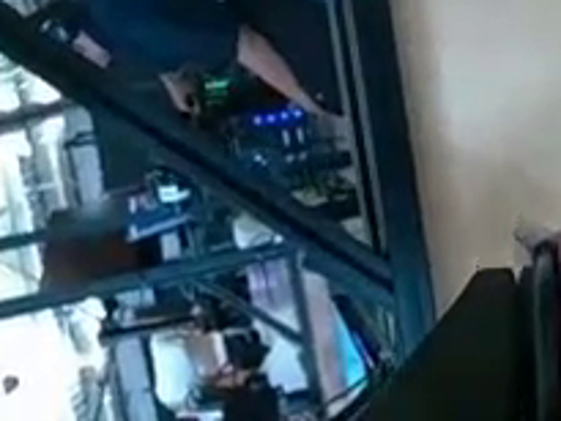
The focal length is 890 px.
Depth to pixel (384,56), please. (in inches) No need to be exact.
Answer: The camera is 19 inches from pixel (384,56).
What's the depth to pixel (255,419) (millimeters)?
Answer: Close to 2318 millimeters.
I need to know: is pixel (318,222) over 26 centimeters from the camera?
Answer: yes
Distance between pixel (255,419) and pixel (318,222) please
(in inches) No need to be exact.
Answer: 74 inches or so.
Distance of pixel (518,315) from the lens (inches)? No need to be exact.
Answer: Approximately 3 inches.
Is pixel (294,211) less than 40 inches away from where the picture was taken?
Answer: yes
